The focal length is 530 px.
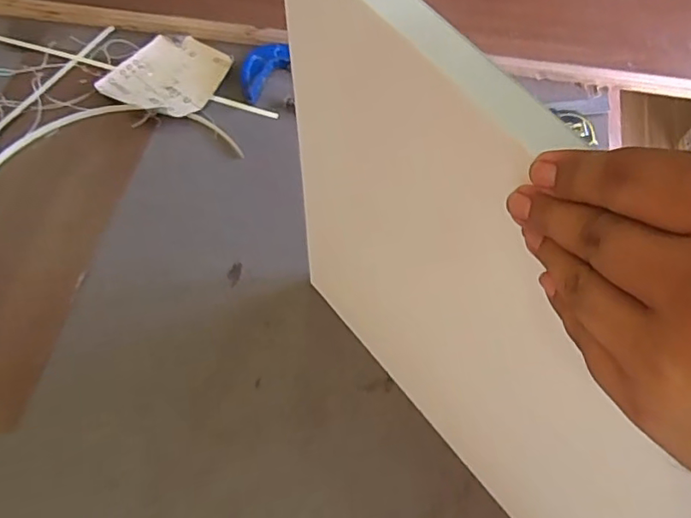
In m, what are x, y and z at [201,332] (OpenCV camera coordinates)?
(-0.161, 0.083, 0.611)

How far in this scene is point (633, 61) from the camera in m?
0.720

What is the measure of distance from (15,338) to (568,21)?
833 millimetres

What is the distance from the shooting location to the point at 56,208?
2.287 feet

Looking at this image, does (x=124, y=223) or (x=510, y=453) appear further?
(x=124, y=223)

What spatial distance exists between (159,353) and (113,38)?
47.9 cm

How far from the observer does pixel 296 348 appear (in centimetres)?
61.1

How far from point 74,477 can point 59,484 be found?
1.5 cm

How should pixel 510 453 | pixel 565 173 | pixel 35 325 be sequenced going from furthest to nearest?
pixel 35 325 → pixel 510 453 → pixel 565 173

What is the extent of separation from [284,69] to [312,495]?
557 mm

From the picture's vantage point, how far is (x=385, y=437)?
0.570m

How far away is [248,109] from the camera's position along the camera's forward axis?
74.4 cm

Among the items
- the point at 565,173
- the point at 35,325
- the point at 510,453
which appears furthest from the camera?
the point at 35,325

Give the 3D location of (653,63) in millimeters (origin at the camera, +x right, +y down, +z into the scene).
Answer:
(438, -277, 717)

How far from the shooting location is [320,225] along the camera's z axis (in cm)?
47.5

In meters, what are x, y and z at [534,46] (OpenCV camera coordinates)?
(0.270, -0.302, 0.733)

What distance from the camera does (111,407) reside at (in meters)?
0.588

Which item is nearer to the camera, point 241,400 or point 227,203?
point 241,400

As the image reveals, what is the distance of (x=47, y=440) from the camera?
576mm

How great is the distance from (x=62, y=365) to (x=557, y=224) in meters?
0.567

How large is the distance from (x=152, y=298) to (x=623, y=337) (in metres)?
0.574

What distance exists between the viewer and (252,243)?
67.2 cm

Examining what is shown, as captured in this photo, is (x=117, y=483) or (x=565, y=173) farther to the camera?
(x=117, y=483)
